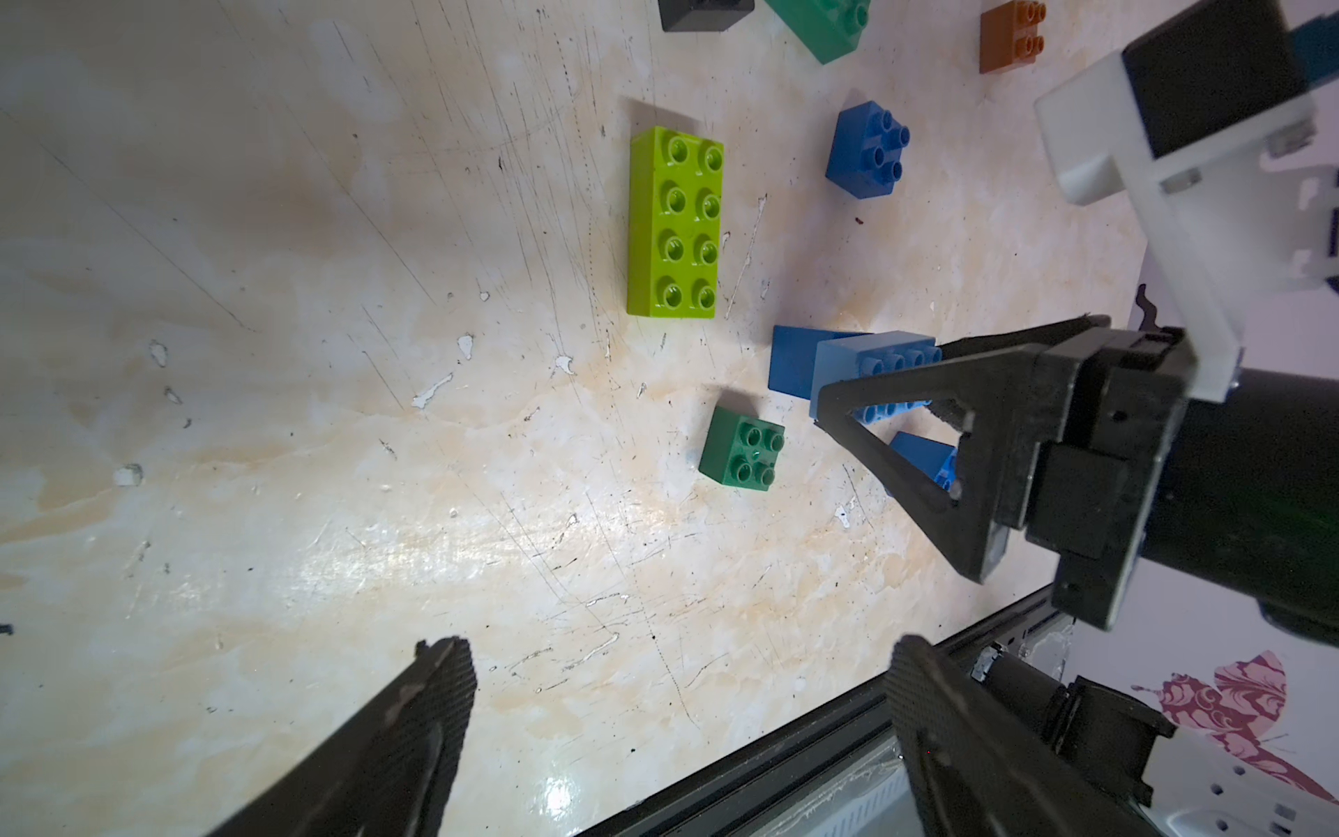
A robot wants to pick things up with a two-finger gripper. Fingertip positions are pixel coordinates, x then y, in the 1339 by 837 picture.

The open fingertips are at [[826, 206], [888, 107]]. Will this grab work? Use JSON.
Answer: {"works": true}

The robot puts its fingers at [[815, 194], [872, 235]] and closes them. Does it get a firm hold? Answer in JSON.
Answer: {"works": false, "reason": "misses"}

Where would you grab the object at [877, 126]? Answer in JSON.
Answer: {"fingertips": [[852, 52], [864, 247]]}

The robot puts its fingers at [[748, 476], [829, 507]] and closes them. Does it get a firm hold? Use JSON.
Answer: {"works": false, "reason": "finger_hits_object"}

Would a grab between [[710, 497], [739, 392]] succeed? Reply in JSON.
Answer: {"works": true}

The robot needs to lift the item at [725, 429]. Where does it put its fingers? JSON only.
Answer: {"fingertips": [[676, 432], [782, 464]]}

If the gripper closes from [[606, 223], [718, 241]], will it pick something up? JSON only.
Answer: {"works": true}

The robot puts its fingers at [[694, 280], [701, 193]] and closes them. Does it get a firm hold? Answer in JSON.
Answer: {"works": false, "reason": "too_narrow"}

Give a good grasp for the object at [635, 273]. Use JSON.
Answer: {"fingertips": [[663, 117], [669, 337]]}

